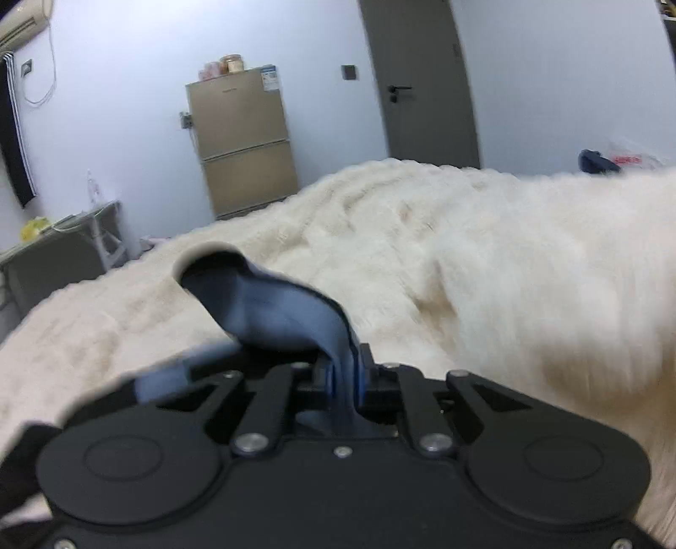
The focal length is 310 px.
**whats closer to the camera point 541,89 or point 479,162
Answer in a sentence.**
Comparing point 541,89 and point 479,162, the smaller distance from the camera belongs to point 541,89.

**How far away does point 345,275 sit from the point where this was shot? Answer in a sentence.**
From where the picture was taken, point 345,275 is about 1.2 feet away.

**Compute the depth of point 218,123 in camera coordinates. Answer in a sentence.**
From where the picture was taken, point 218,123 is about 3.4 feet away.

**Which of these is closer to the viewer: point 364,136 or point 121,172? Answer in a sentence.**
Between point 364,136 and point 121,172, the one closer to the camera is point 121,172.

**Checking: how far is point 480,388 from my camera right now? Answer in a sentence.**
Along the camera's viewing axis, point 480,388 is 0.3 feet out.

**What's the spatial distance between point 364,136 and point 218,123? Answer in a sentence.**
The estimated distance from point 218,123 to point 364,136 is 3.0 feet.

